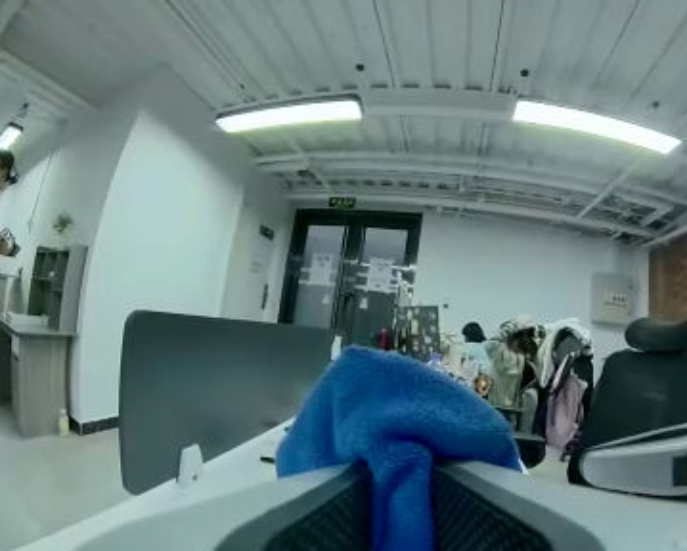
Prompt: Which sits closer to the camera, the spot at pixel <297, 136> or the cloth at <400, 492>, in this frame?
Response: cloth at <400, 492>

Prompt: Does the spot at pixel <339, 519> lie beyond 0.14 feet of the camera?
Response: Yep

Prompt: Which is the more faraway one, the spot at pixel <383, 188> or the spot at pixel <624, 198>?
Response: spot at pixel <383, 188>

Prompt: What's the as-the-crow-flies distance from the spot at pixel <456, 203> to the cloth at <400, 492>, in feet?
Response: 12.0

